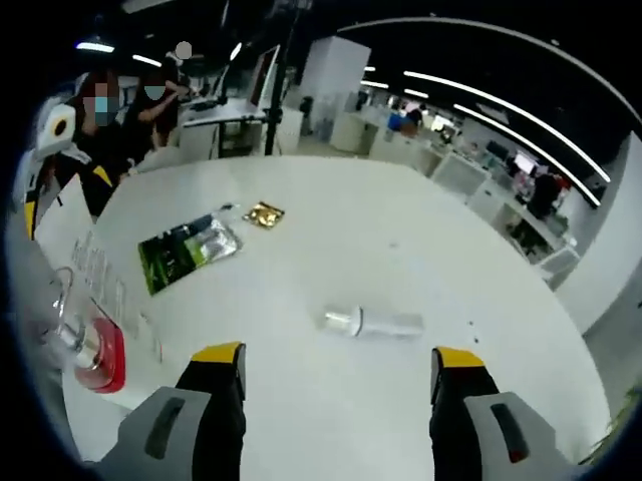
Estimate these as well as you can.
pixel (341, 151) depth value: 349.7 cm
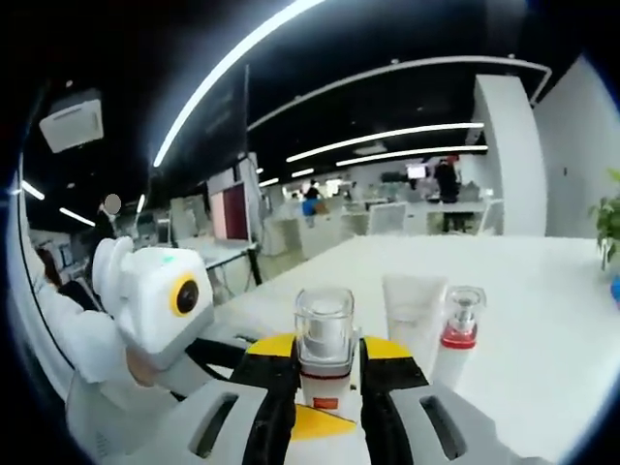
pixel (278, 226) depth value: 390.4 cm
